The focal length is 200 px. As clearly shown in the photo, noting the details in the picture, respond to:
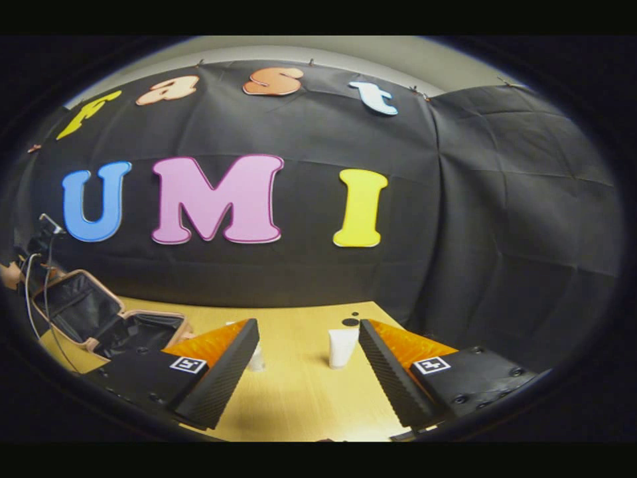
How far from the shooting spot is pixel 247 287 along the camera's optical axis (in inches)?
22.04

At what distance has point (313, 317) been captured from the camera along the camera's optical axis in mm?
584

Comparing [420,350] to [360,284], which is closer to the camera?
[420,350]

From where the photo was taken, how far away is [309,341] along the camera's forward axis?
1.533 ft

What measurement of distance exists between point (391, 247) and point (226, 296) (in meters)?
0.567

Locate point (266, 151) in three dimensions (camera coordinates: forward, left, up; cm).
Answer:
(47.7, 13.4, 26.9)

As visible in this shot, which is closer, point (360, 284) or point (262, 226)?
point (262, 226)

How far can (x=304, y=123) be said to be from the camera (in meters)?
0.485

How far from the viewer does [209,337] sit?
9.6cm

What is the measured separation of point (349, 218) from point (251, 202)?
0.909ft

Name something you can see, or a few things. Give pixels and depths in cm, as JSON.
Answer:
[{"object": "wooden table", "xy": [292, 392], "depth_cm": 27.4}, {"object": "white tube", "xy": [341, 346], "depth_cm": 33.4}]

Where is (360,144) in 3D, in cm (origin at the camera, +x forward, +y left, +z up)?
(54.1, -13.3, 33.3)

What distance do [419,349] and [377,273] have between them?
0.600 m

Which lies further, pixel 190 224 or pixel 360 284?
pixel 360 284

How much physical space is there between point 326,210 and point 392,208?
22.6 centimetres

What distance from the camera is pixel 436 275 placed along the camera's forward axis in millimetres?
705

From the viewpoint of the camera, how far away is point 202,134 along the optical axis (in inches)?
16.23

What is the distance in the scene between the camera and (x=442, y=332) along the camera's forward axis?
637 mm
